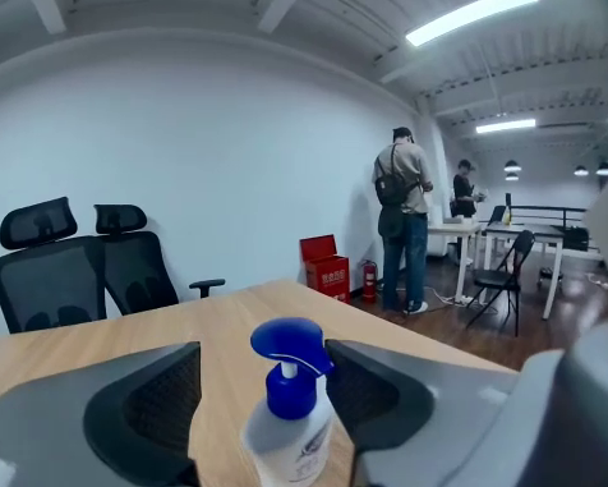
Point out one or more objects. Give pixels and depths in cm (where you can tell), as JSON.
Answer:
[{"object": "bottle", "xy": [288, 436]}, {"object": "red crate", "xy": [323, 265], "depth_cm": 145.7}]

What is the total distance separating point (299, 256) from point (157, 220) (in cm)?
105.3

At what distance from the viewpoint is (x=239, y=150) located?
3.910ft

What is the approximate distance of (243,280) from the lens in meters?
1.274

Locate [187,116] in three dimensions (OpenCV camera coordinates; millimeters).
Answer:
(-705, -821, 960)

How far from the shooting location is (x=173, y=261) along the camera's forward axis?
3.240 ft

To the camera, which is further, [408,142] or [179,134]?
[408,142]

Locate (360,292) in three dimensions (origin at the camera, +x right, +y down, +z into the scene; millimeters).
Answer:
(632, 526, 2075)

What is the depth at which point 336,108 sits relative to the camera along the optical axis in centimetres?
170.5

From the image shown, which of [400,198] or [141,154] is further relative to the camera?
[400,198]

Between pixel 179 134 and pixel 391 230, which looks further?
pixel 391 230

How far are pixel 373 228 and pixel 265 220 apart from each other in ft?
4.282

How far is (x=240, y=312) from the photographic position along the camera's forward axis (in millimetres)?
422

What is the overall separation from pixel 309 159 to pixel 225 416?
165.6cm

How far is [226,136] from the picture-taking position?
3.705ft

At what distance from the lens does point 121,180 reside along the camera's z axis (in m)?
0.772

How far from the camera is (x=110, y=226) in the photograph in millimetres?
620

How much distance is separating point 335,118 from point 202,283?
6.010ft
